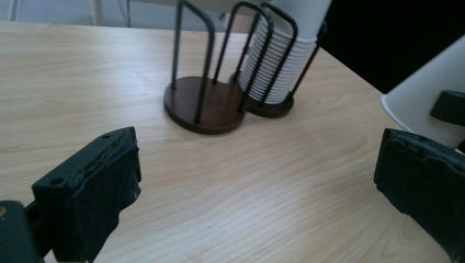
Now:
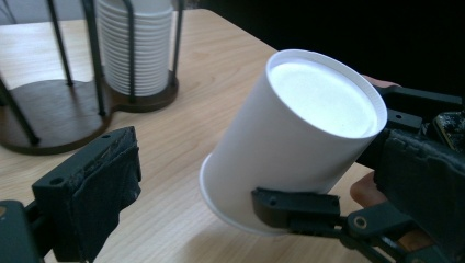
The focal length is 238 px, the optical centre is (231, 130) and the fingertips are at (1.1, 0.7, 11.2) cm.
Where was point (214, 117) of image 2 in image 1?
[322, 134]
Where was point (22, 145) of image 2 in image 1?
[188, 121]
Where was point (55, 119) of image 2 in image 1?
[205, 108]
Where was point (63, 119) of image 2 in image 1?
[211, 109]
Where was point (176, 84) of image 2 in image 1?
[292, 99]
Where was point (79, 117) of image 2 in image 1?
[223, 110]
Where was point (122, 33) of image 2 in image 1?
[279, 52]
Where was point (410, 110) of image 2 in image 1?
out of view
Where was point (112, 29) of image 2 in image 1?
[273, 48]
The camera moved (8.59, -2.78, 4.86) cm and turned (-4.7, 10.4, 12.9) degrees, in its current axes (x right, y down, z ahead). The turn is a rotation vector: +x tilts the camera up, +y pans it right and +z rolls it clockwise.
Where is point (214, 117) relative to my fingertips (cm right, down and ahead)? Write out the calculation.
In image 1: (322, 134)
Lens distortion: small
With the camera's turn undone = (322, 134) rotated by (4.7, -10.4, -12.9) degrees = (272, 100)
Disparity in x = 272 - 214 = 58 px
Pixels from centre = 272 - 231 = 41 px
Depth = (focal length × move right - pixels from centre × move ahead) / disparity = (238 × 8.59 - 41 × 4.86) / 58 = (2044.42 - 199.26) / 58 = 1845.16 / 58 = 31.8 cm
Right of the camera = (x - centre x) × depth / focal length = (214 - 231) × 31.8 / 238 = -2.3 cm
Down from the camera = (y - centre y) × depth / focal length = (117 - 130) × 31.8 / 238 = -1.7 cm
Offset = (right, down, depth) - fingertips = (-2.3, -1.7, 31.8) - (1.1, 0.7, 11.2) = (-3.4, -2.4, 20.6) cm
Between the fingers? no
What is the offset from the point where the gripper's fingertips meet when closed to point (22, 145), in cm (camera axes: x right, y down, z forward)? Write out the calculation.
In image 1: (188, 121)
Lens distortion: small
With the camera's turn undone = (188, 121) rotated by (4.7, -10.4, -12.9) degrees = (138, 116)
Disparity in x = 138 - 22 = 116 px
Pixels from centre = 138 - 231 = -93 px
Depth = (focal length × move right - pixels from centre × move ahead) / disparity = (238 × 8.59 - (-93) × 4.86) / 116 = (2044.42 - (-451.98)) / 116 = 2496.4 / 116 = 21.5 cm
Right of the camera ≈ -19.1 cm
Down from the camera ≈ 1.3 cm
Offset = (right, down, depth) - fingertips = (-19.1, 1.3, 21.5) - (1.1, 0.7, 11.2) = (-20.2, 0.6, 10.3) cm
Between the fingers? no
